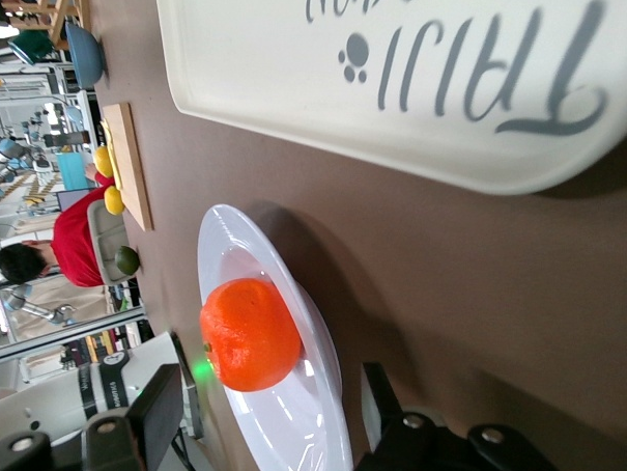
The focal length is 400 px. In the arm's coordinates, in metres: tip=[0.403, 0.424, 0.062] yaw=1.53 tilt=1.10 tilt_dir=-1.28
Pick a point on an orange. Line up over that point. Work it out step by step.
Orange: at (248, 327)
Where the gripper would land: (387, 329)
Gap right in the image ≈ -0.069 m
Gap up in the image ≈ -0.027 m
Image right, in the arm's axes = (cos(yaw), sin(yaw)) = (cos(1.53), sin(1.53)) = (0.041, 0.999)
Image up, in the arm's axes = (-sin(yaw), cos(yaw)) = (-0.999, 0.041)
Move = gap right · image right + gap up · image up = -0.069 · (0.041, 0.999) + (-0.027) · (-0.999, 0.041) = (0.024, -0.070) m
New position = tip + move = (0.403, 0.424) + (0.024, -0.070) = (0.427, 0.354) m
Length of the move = √(0.024² + (-0.070)²) = 0.074 m
Lined up before the move (within 0.02 m)? 0.074 ≥ 0.02, so no
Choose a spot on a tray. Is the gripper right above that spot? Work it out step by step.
Tray: at (483, 85)
Where the gripper would land: (387, 329)
Gap right in the image ≈ 0.032 m
Gap up in the image ≈ 0.111 m
Image right, in the arm's axes = (cos(yaw), sin(yaw)) = (cos(1.53), sin(1.53)) = (0.041, 0.999)
Image up, in the arm's axes = (-sin(yaw), cos(yaw)) = (-0.999, 0.041)
Move = gap right · image right + gap up · image up = 0.032 · (0.041, 0.999) + 0.111 · (-0.999, 0.041) = (-0.110, 0.037) m
New position = tip + move = (0.403, 0.424) + (-0.110, 0.037) = (0.293, 0.461) m
Length of the move = √((-0.110)² + 0.037²) = 0.116 m
Lined up (within 0.02 m)? 0.116 ≥ 0.02, so no
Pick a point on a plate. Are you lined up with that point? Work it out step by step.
Plate: at (291, 422)
Where the gripper would land: (387, 329)
Gap right in the image ≈ -0.072 m
Gap up in the image ≈ -0.126 m
Image right, in the arm's axes = (cos(yaw), sin(yaw)) = (cos(1.53), sin(1.53)) = (0.041, 0.999)
Image up, in the arm's axes = (-sin(yaw), cos(yaw)) = (-0.999, 0.041)
Move = gap right · image right + gap up · image up = -0.072 · (0.041, 0.999) + (-0.126) · (-0.999, 0.041) = (0.123, -0.077) m
New position = tip + move = (0.403, 0.424) + (0.123, -0.077) = (0.526, 0.347) m
Length of the move = √(0.123² + (-0.077)²) = 0.145 m
Lined up (within 0.02 m)? 0.145 ≥ 0.02, so no
